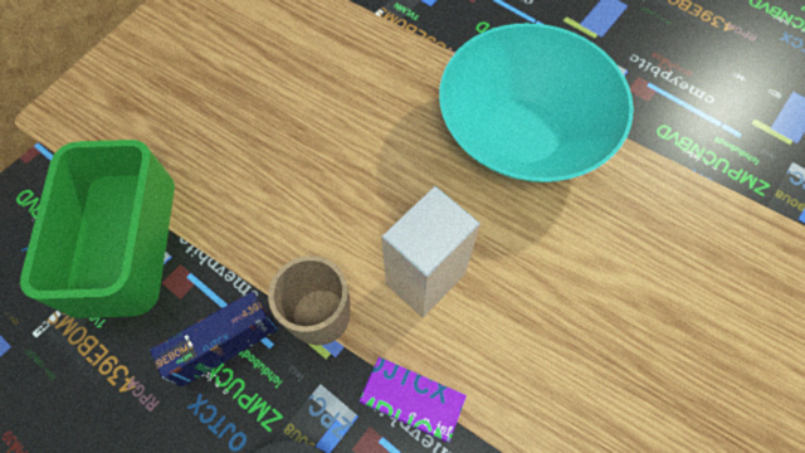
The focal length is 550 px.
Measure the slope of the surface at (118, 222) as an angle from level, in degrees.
0 degrees.

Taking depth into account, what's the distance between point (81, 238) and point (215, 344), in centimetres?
12.9 cm.

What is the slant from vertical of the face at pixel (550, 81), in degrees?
47 degrees.

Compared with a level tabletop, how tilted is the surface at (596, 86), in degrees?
51 degrees.

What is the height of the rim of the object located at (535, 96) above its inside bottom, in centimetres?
3.8 cm.

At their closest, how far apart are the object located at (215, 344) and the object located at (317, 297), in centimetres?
0.6 cm.

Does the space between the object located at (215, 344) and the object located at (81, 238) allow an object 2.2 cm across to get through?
Yes.

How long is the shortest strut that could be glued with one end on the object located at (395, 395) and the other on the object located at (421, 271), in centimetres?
3.2 cm.

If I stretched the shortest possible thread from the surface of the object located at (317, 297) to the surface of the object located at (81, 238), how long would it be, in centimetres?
8.0 cm.

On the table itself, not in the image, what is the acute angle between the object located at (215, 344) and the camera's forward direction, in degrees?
58 degrees.

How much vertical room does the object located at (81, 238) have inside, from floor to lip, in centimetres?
3.5 cm.

